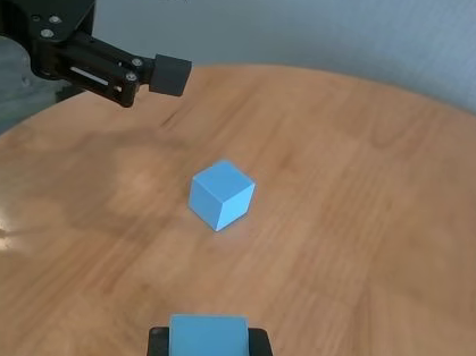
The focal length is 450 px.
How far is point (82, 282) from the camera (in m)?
0.28
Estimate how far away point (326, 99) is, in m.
0.42
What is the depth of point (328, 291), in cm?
28.7
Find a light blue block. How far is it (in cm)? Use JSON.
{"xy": [223, 192], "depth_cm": 29.3}
